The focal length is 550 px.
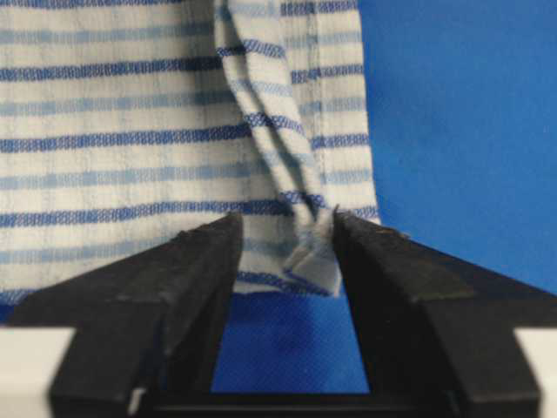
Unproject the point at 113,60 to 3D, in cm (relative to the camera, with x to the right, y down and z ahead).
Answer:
(-5.8, -5.4, 20.8)

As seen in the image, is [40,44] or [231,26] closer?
[231,26]

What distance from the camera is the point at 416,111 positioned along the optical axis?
8.17 inches

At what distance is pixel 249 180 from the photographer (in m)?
0.193

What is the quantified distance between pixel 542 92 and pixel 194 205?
5.46 inches

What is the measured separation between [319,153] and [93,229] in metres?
0.083

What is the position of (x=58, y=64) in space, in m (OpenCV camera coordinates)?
(-0.079, -0.054, 0.209)

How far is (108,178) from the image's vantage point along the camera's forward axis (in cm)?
19.6

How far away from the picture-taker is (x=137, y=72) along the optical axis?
0.207 metres

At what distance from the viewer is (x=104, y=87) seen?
0.206 metres

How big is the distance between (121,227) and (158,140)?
0.034 m

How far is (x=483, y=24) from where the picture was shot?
0.217 metres

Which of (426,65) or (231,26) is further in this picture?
(426,65)

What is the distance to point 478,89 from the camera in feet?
0.690

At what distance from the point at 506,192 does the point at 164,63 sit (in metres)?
0.134

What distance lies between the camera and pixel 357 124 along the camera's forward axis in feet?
0.634

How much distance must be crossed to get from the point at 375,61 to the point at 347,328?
10.1cm

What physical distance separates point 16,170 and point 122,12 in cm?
7.1

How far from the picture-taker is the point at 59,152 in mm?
200

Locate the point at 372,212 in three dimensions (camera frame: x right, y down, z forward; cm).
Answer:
(3.6, 0.3, 18.9)
